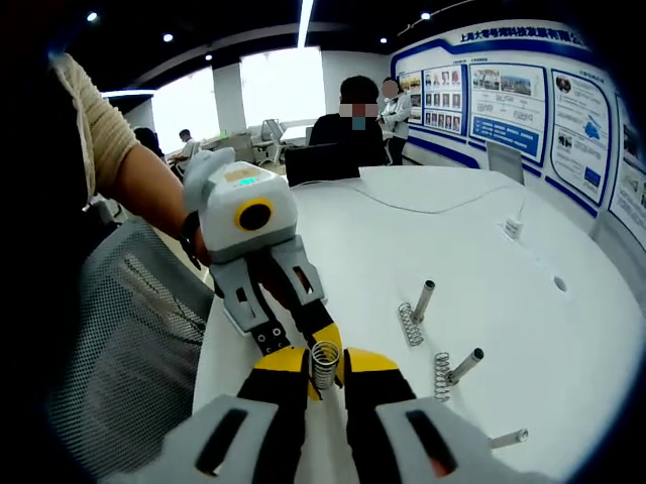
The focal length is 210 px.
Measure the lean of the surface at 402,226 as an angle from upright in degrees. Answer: About 90 deg
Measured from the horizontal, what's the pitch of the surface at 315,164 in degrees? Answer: About 82 deg
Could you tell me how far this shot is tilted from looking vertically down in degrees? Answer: About 55 deg
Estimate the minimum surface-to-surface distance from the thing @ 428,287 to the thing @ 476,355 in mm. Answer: About 74 mm
